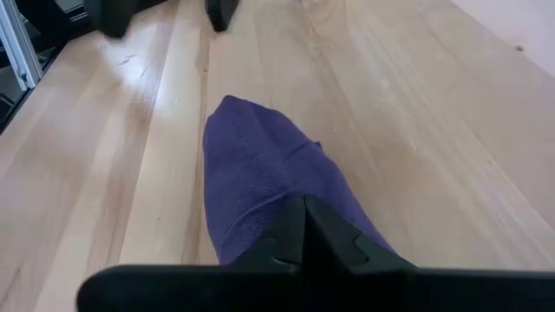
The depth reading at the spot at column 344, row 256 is 0.063 m.
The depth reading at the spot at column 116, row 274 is 0.035 m.
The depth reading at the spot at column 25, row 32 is 0.351 m.
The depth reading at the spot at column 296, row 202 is 0.098 m.
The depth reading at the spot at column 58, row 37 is 0.373 m.
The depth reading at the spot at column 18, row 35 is 0.338 m.
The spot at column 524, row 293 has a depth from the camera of 0.036 m.
